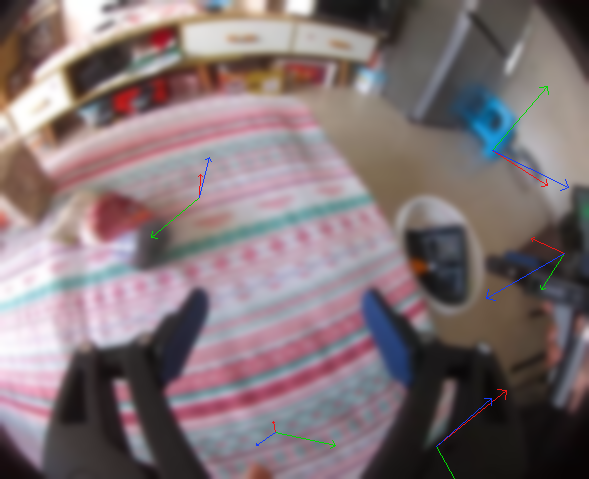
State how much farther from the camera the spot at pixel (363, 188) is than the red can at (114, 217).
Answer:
around 119 mm
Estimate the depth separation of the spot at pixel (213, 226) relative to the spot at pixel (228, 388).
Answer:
around 70 mm
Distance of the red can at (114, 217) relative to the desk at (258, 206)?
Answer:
around 150 mm
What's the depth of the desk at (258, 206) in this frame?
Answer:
around 240 mm
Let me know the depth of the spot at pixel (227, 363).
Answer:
around 162 mm
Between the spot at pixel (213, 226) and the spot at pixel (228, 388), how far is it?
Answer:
around 155 mm
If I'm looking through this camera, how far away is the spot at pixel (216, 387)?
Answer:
around 150 mm
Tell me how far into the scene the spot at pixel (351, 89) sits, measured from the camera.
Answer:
around 1124 mm
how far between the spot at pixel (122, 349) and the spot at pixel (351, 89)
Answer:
around 1467 mm
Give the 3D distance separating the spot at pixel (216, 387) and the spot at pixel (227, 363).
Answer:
around 25 mm
